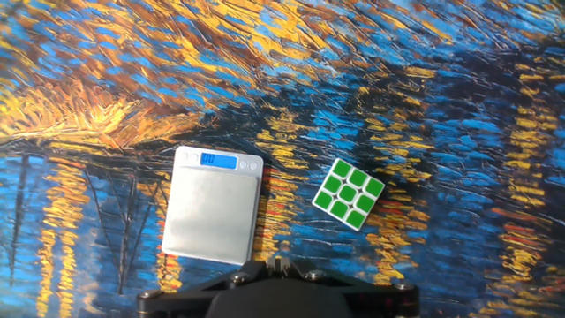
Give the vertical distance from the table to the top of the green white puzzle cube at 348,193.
2.1 in
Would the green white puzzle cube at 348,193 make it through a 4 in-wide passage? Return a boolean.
true
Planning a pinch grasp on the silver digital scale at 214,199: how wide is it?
4.1 in
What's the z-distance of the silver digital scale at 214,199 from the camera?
18.1 in
